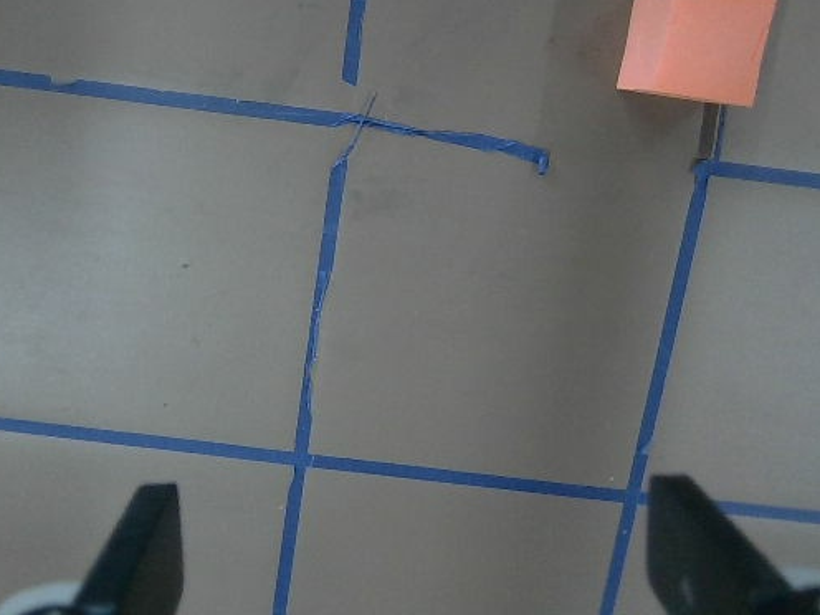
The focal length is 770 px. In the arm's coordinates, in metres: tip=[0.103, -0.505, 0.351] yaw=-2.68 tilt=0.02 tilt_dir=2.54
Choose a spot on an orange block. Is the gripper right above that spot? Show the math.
Orange block: at (696, 35)
Spot straight below the gripper: (369, 243)
Offset right in the picture ≈ 0.184 m
Offset up in the picture ≈ 0.123 m
Picture right, in the arm's axes = (cos(yaw), sin(yaw)) = (cos(-2.68), sin(-2.68)) = (-0.895, -0.445)
Picture up, in the arm's axes = (-sin(yaw), cos(yaw)) = (0.445, -0.895)
Move = offset right × picture right + offset up × picture up = 0.184 × (-0.895, -0.445) + 0.123 × (0.445, -0.895) = (-0.110, -0.192) m
Goal = tip + move = (0.103, -0.505) + (-0.110, -0.192) = (-0.007, -0.697) m
Length of the move = √((-0.110)² + (-0.192)²) = 0.221 m
Lined up (within 0.02 m)? 0.221 ≥ 0.02, so no
